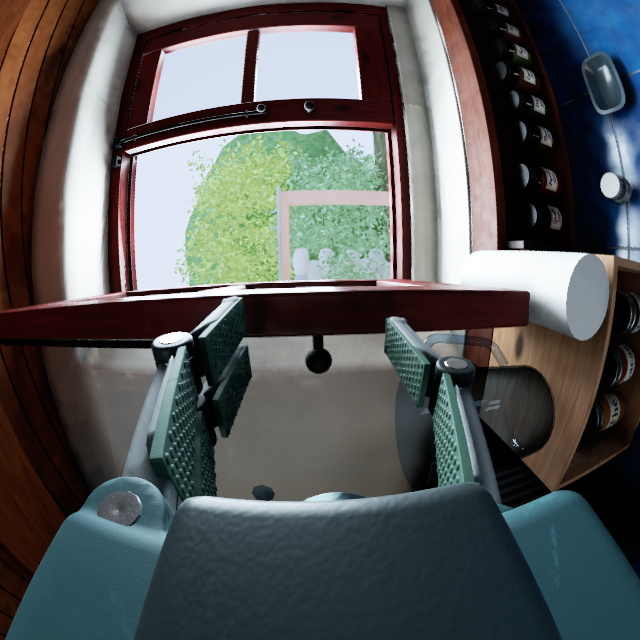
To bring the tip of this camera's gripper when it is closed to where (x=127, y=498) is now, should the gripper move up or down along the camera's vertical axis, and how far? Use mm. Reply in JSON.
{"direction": "down", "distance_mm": 16}

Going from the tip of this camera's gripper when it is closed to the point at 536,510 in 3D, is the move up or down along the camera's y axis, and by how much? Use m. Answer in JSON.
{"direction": "down", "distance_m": 0.016}

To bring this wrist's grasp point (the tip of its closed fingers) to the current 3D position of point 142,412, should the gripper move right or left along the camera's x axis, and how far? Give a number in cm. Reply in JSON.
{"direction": "left", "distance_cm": 5.5}

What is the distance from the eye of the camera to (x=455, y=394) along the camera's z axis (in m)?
0.10

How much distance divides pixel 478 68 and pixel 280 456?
3.066ft

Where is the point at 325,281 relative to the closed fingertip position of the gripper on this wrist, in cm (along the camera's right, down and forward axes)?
(1.4, -10.2, 43.6)

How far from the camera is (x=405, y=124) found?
0.60 meters

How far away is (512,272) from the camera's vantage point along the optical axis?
280mm

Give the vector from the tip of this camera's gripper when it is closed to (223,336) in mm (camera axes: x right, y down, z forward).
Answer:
(-49, -10, -32)

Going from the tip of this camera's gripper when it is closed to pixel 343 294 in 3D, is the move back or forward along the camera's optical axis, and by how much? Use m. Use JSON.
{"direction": "forward", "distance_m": 0.056}

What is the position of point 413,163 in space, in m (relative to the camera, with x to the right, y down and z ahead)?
(0.236, -0.395, 0.614)

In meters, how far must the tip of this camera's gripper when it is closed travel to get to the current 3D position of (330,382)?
0.38

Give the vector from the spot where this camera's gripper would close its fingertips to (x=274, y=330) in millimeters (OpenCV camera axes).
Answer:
(-36, -10, 58)

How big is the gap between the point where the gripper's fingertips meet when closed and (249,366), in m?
0.05

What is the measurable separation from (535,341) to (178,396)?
440 mm

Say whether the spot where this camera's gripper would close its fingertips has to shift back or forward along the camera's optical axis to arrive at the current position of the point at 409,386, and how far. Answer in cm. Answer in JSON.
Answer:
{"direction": "back", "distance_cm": 2.8}

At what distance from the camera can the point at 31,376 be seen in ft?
1.51

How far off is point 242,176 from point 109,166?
428.5 centimetres

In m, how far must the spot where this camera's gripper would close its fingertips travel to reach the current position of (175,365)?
0.10

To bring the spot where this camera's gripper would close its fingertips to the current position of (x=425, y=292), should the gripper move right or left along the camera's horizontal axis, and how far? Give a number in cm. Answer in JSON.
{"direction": "right", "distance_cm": 9.3}
